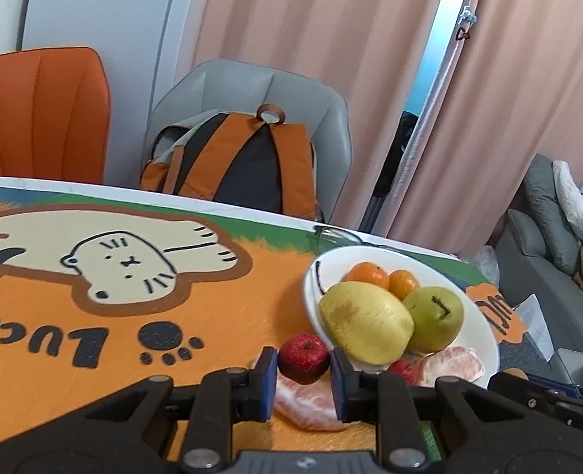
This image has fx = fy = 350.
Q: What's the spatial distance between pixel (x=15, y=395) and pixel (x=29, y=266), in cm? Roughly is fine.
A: 15
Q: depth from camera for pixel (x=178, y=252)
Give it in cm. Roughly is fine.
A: 35
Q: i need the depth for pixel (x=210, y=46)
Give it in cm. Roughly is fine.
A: 125
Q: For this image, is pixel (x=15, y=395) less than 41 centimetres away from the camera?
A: yes
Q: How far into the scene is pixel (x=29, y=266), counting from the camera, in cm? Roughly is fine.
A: 27
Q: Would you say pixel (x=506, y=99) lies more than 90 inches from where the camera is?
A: no
